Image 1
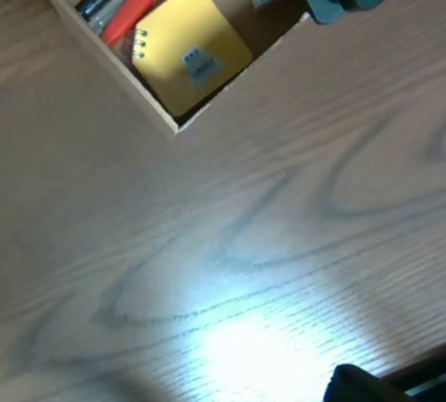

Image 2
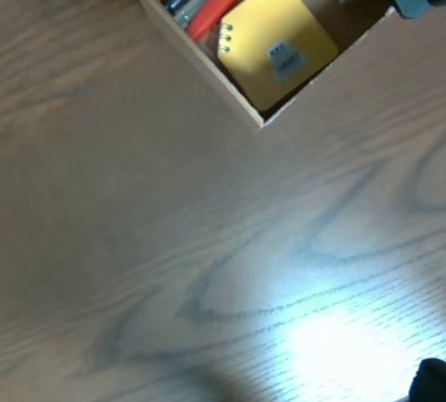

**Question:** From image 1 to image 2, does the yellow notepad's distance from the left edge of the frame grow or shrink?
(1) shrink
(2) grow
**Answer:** (2)

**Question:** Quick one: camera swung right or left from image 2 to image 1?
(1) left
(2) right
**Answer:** (2)

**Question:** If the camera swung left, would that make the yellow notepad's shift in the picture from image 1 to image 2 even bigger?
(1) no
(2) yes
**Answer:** (2)

